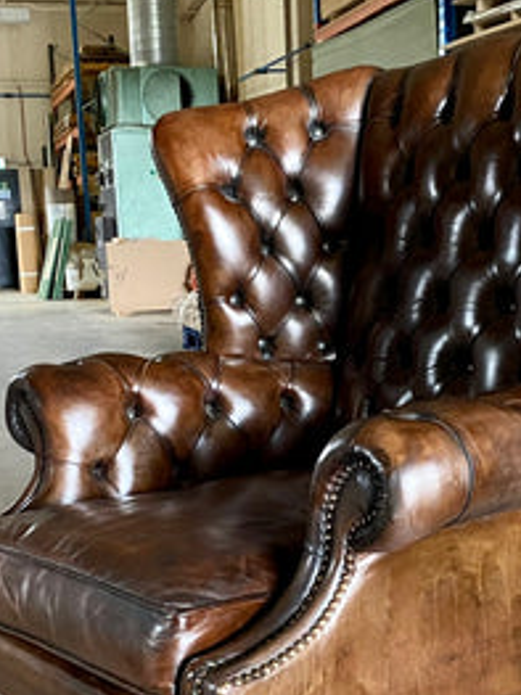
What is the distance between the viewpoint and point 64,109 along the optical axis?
1528 centimetres

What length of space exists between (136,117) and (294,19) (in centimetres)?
167

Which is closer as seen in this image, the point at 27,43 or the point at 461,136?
the point at 461,136

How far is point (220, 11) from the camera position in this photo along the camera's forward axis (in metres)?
10.6

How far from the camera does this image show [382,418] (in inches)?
43.6

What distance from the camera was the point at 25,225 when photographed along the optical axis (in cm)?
1592

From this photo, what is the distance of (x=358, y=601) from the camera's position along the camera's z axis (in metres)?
1.12

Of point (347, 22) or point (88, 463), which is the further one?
point (347, 22)

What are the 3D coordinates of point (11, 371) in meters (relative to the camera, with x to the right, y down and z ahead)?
(-1.45, 0.15, 6.81)

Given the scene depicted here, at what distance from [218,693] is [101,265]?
36.2 feet

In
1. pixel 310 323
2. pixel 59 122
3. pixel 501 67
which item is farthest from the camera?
pixel 59 122

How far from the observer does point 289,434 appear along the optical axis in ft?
5.99

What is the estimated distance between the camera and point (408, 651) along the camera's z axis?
1172 mm

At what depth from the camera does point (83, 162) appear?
1287cm

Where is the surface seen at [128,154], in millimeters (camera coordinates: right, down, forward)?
(-1134, -1654, 10198)

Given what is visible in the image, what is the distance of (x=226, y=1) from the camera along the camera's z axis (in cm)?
1059

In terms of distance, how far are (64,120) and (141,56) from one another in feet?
14.9

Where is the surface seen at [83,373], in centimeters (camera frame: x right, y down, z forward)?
(-25, 4, 163)

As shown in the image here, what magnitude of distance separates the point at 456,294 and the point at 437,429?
556 millimetres

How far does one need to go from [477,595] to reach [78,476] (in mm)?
610

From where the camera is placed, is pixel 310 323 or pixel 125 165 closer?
pixel 310 323

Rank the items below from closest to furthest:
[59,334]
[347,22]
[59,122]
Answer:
[347,22]
[59,334]
[59,122]

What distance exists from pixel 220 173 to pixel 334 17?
5672mm
